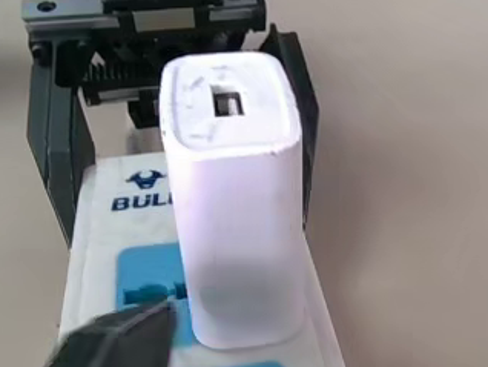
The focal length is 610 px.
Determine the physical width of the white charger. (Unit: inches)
0.9 inches
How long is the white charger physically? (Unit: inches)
2.4 inches
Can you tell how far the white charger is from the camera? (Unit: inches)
4.3 inches
